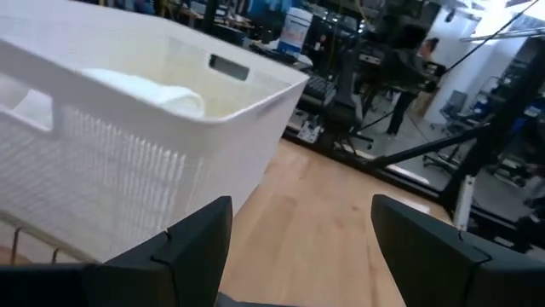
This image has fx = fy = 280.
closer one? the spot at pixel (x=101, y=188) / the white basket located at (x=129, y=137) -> The white basket located at (x=129, y=137), it seems.
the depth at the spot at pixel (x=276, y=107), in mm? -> I'd say 293 millimeters.
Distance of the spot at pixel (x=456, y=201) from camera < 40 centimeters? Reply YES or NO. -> NO.
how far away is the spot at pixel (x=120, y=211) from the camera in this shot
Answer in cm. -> Somewhere near 19.5 centimeters.
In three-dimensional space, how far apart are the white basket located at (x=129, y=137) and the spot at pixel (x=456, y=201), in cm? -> I get 79.9 centimeters.
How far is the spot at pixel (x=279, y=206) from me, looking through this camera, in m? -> It's roughly 0.494 meters from the lens.
